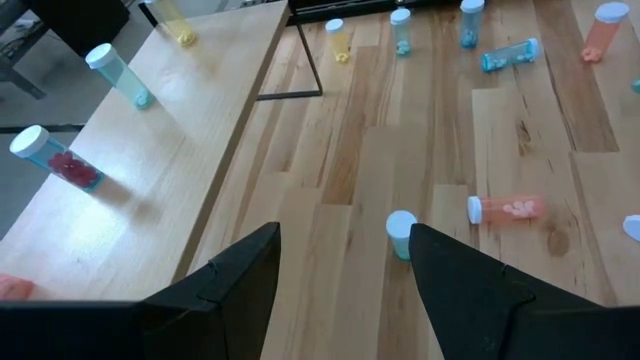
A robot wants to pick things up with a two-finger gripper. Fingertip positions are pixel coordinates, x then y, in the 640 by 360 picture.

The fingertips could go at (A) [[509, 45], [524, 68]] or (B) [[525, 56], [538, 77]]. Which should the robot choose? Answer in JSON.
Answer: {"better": "A", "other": "finger_hits_object"}

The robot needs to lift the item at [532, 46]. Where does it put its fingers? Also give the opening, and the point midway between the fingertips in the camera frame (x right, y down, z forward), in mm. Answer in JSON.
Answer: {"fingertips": [[471, 67], [543, 46]], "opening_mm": 90, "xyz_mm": [240, -162, 416]}

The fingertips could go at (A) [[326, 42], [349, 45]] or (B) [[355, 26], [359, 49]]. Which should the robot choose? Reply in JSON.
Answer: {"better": "A", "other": "slips"}

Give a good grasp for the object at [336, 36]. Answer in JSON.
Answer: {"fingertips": [[317, 50], [360, 33]]}

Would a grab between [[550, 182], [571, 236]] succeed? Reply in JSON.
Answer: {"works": false, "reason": "misses"}

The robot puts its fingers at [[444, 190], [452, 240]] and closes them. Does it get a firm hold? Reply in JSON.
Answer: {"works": false, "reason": "misses"}

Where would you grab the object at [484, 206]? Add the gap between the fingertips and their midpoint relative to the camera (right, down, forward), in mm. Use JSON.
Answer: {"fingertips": [[501, 193], [509, 231]], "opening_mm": 41, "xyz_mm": [178, 28, 314]}

